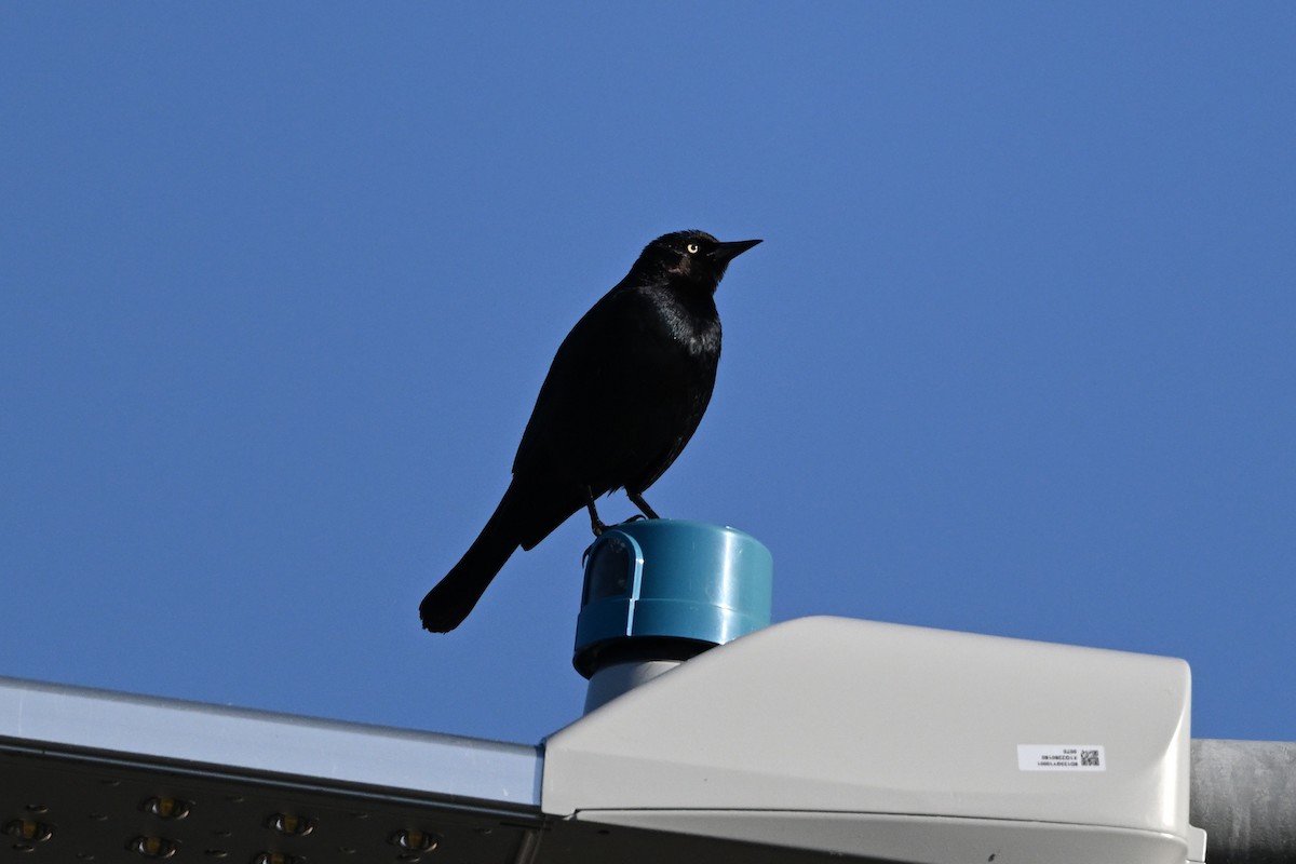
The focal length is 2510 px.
distance from the teal cylindrical fitting seen at 670,592 to the barcode label seen at 1062,757 (cm) ... 20
the teal cylindrical fitting seen at 670,592 or the barcode label seen at 1062,757 larger ... teal cylindrical fitting
the teal cylindrical fitting seen at 670,592 depth from viewpoint (cm) ... 112
sensor-to-barcode label seen at 1062,757 distance (cm) ... 100
